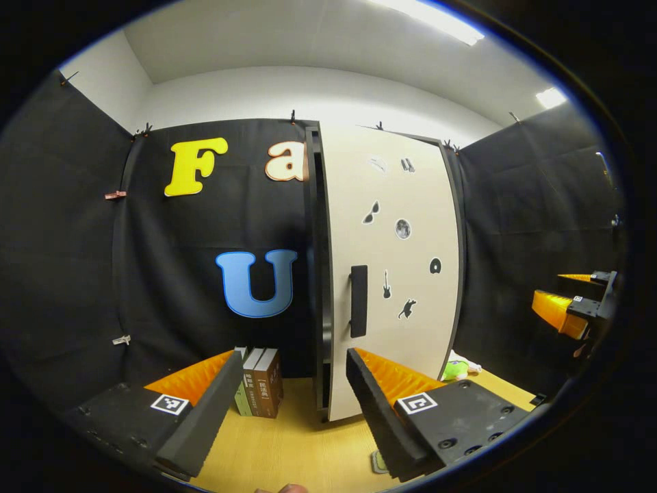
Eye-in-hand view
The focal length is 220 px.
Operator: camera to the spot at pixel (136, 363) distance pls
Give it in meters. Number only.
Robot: 0.533
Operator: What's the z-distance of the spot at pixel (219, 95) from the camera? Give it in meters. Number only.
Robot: 0.851
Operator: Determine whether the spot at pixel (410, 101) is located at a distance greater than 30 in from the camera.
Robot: yes
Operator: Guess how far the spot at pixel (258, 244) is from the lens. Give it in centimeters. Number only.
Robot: 85.8
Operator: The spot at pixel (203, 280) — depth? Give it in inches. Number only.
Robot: 30.7
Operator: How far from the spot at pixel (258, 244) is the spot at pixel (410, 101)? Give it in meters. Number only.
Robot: 1.542
